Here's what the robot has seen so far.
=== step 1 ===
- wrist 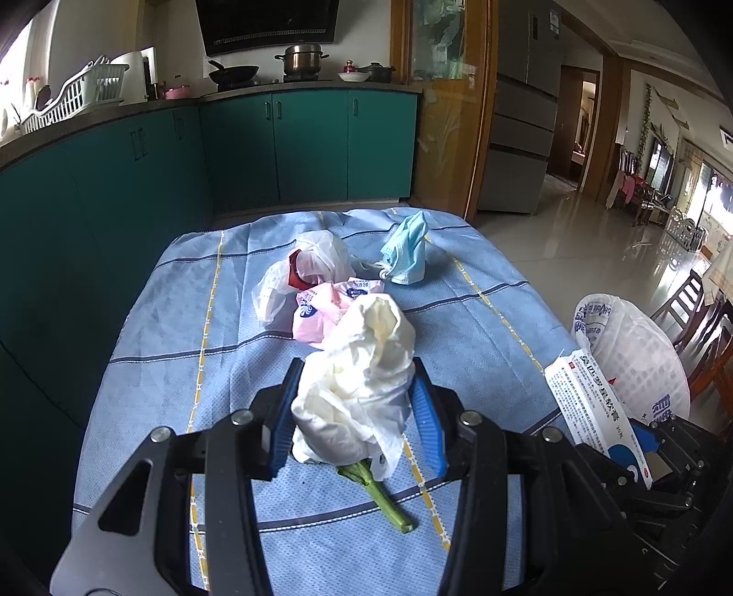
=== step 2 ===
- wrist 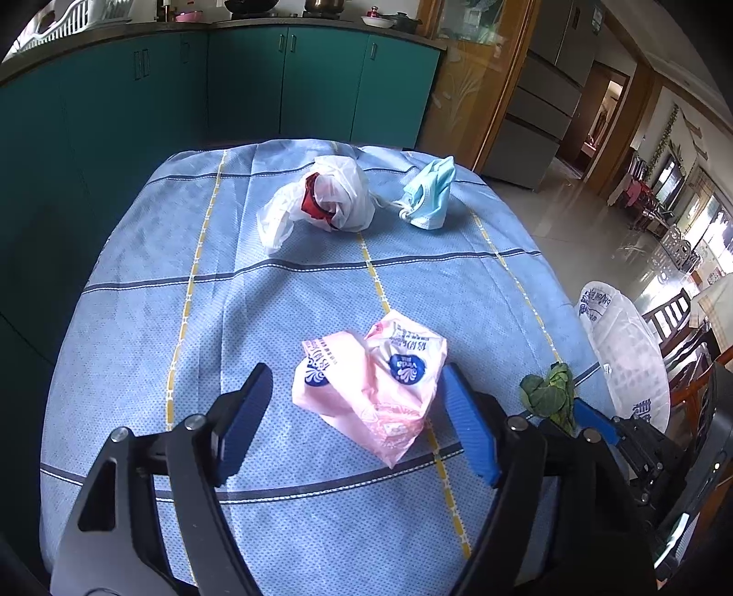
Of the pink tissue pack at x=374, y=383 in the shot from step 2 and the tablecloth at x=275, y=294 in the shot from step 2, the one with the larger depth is the tablecloth.
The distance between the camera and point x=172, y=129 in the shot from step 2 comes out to 81.4 cm.
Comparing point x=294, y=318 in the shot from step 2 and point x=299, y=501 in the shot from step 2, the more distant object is point x=294, y=318 in the shot from step 2.
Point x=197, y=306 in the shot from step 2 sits 19.2 cm from the camera.
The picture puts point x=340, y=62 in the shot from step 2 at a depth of 113.2 cm.
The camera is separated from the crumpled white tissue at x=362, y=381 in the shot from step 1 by 10.0 cm.
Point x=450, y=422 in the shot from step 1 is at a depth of 7.5 cm.
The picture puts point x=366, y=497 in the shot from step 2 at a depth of 13.1 cm.
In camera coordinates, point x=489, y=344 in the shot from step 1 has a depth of 25.6 cm.
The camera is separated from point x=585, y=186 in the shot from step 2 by 281.8 cm.
